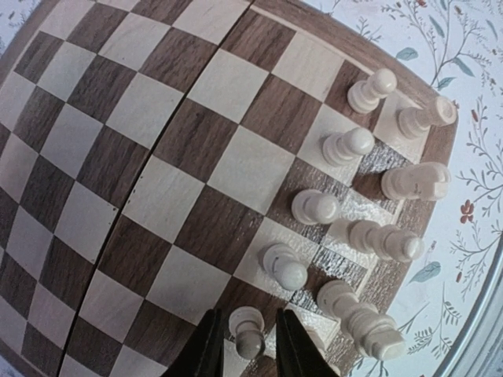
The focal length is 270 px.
claw tip to the small cream wooden pawn located at (x=365, y=93) distance: 110 mm.
